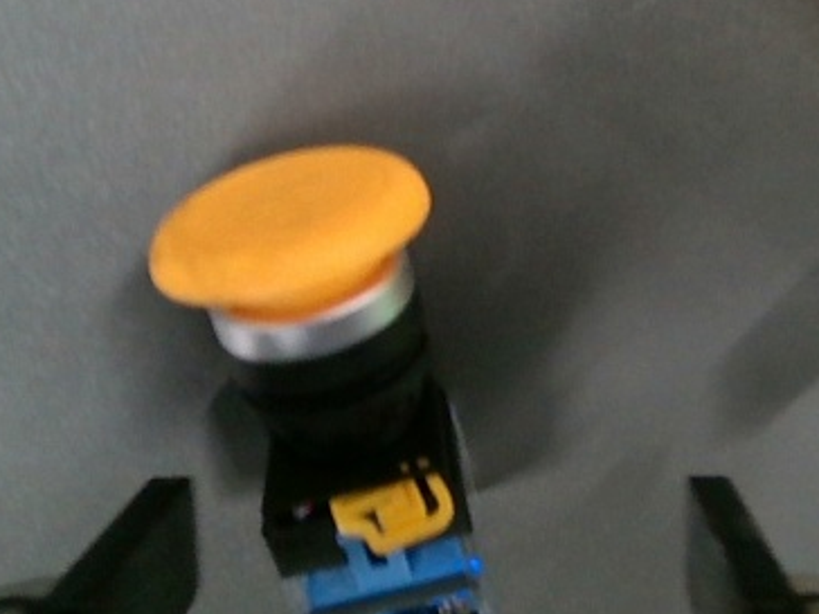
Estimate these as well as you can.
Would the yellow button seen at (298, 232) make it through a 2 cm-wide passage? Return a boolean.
false
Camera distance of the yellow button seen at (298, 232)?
That's 11.8 cm.
